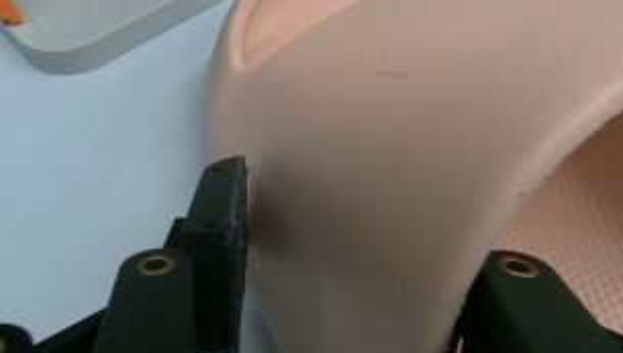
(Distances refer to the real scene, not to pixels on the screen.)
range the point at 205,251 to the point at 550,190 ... 10.1 centimetres.
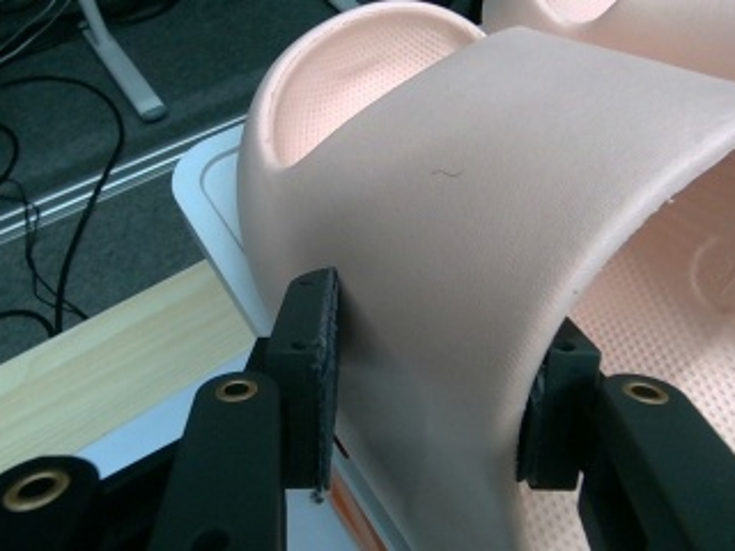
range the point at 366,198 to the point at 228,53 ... 163.1 centimetres.
